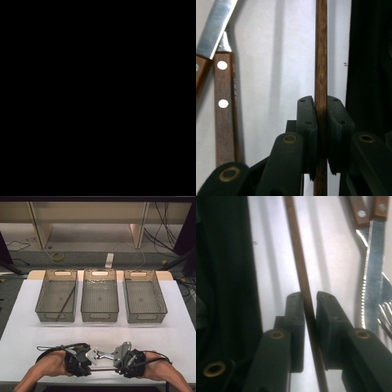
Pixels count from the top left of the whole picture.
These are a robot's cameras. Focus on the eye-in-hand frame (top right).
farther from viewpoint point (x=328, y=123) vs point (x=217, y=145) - point (x=217, y=145)
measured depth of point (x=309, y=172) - 3 inches
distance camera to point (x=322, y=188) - 3 inches
